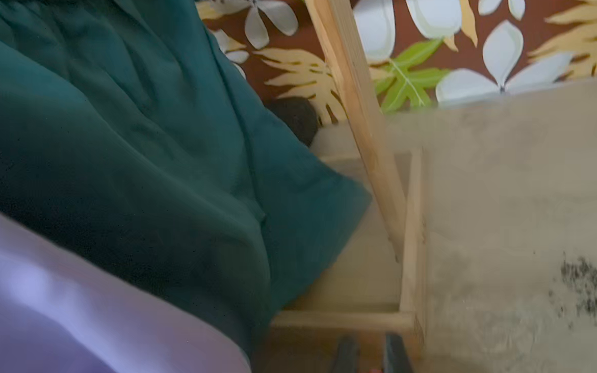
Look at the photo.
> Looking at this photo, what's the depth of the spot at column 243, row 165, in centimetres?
42.8cm
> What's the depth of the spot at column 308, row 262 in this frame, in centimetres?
42.1cm
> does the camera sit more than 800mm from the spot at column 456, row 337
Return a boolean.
false
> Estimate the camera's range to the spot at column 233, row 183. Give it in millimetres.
400mm
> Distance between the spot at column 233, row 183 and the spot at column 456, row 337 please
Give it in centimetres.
27.3cm
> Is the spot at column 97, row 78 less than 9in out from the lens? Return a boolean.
false
